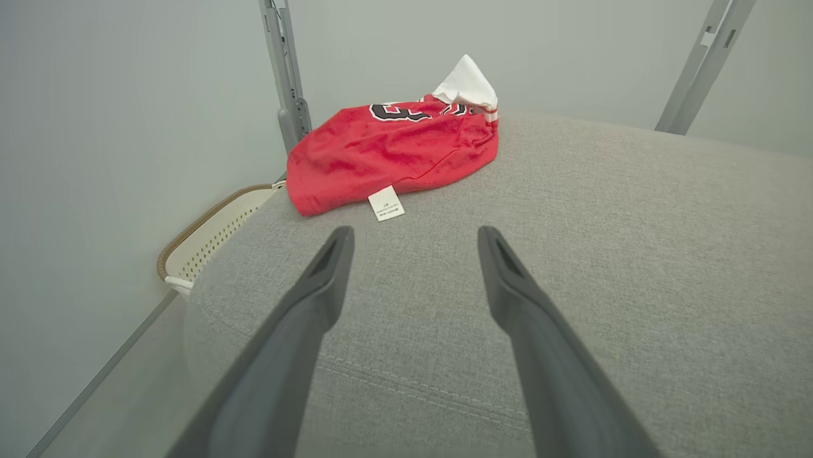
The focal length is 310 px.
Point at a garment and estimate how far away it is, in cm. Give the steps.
Pixel: (410, 145)
Opposite edges: (289, 193), (496, 102)
Size in the image = sqrt((496 - 289)^2 + (193 - 102)^2) = 226 px
Physical size ≈ 26.8 cm
Depth = focal length * physical size / size in the image = 310 * 26.8 / 226 = 36.8 cm
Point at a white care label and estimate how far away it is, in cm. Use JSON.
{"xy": [385, 202], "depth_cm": 29.6}
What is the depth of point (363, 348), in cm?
21.3
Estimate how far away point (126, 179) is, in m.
0.452
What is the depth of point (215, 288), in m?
0.255
